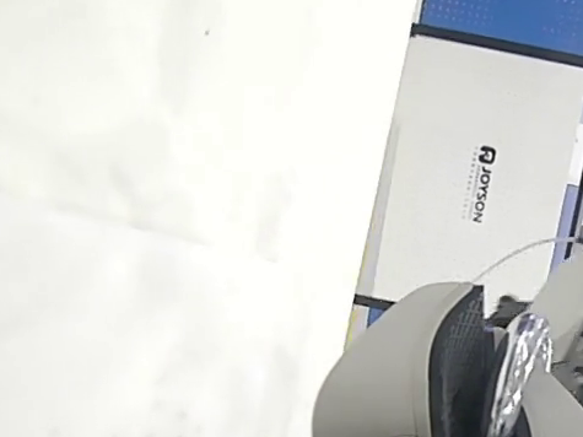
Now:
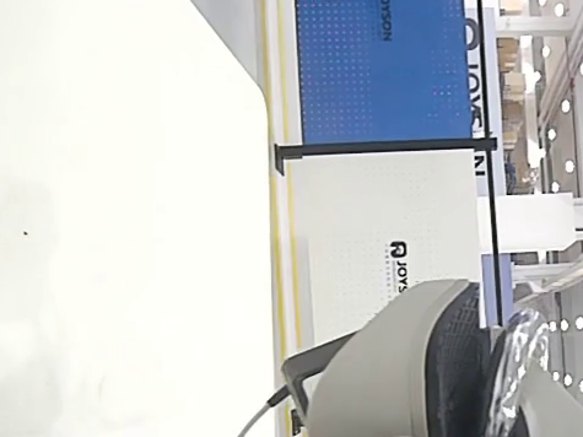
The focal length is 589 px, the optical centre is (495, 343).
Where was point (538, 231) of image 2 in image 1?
out of view
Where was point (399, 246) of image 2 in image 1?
[489, 151]
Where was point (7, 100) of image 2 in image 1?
out of view
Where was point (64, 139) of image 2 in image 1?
out of view
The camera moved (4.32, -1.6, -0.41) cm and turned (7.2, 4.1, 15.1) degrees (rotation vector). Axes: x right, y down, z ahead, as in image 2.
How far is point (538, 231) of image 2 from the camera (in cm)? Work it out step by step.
Same point in image 1: out of view, so can't triangulate
Depth ≈ 664.9 cm
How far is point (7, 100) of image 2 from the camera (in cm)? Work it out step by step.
Same point in image 1: out of view, so can't triangulate
Depth ≈ 25.5 cm
